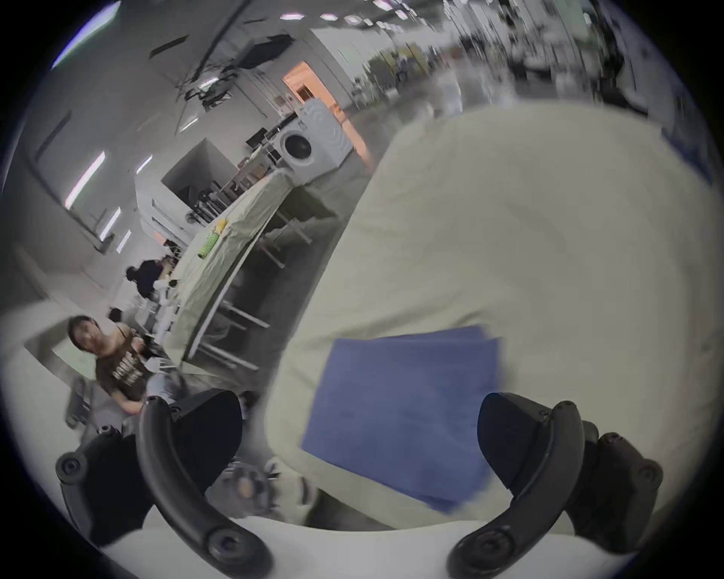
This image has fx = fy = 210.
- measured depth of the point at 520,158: 12.6 in
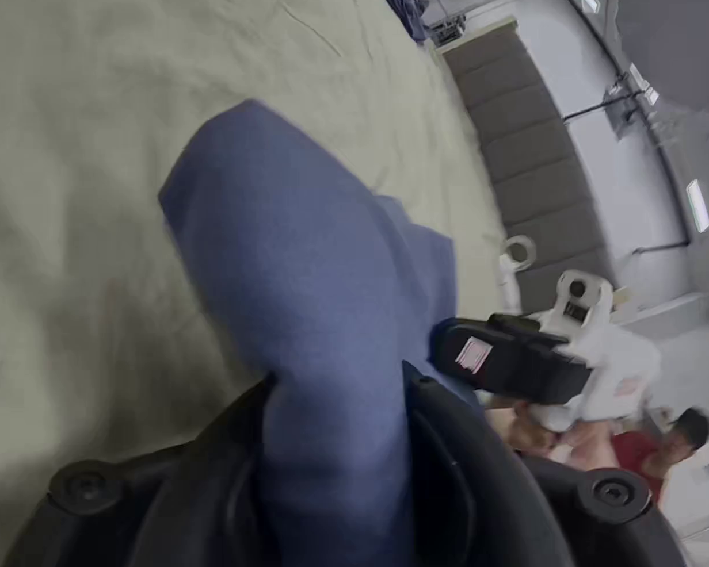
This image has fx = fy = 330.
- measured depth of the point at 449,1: 81.6 in
